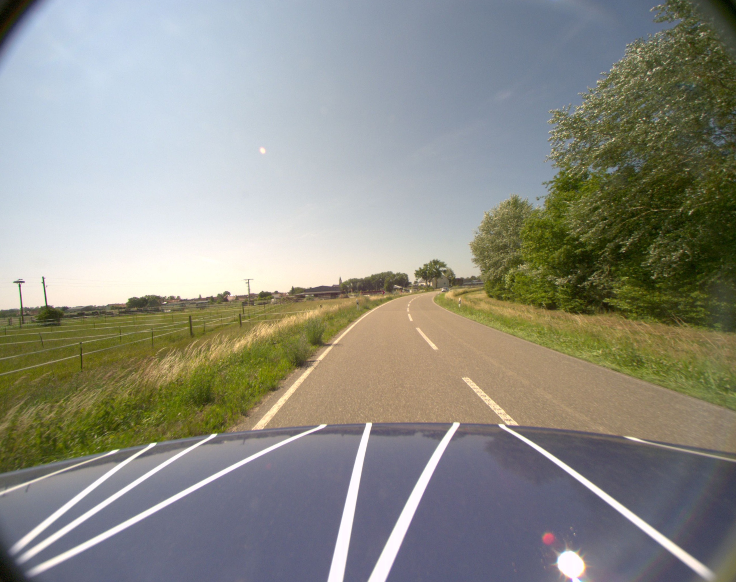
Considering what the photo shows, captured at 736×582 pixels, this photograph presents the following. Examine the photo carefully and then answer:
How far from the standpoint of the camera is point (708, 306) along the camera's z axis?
34.0 feet

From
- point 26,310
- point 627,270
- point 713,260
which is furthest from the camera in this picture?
point 26,310

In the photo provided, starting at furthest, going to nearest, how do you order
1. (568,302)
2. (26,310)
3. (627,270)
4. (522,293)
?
(26,310) > (522,293) > (568,302) > (627,270)

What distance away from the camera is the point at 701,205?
10.4m

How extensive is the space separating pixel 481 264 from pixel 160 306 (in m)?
91.7

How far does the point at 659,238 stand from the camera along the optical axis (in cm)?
1123

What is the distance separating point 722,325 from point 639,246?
13.9 ft

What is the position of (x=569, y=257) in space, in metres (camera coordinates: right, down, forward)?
(13.64, -2.51, 17.61)

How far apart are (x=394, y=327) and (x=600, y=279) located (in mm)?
13647

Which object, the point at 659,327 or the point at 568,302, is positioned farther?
the point at 568,302

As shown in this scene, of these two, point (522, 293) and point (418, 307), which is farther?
point (522, 293)

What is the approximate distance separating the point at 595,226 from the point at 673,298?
17.9 feet

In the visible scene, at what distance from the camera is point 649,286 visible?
1303cm

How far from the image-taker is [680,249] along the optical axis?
1010 centimetres

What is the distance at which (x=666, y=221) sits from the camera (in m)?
11.0

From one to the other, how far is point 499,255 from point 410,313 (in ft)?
68.9

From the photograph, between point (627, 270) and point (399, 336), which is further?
point (627, 270)

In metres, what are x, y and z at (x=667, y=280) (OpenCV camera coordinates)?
(13.50, -0.59, 11.73)

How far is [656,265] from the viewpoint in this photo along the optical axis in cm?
1171

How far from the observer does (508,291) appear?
107ft

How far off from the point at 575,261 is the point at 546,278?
2245 mm

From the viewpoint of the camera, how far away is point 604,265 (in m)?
16.3

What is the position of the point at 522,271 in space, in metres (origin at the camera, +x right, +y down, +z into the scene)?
(16.46, -2.39, 27.79)
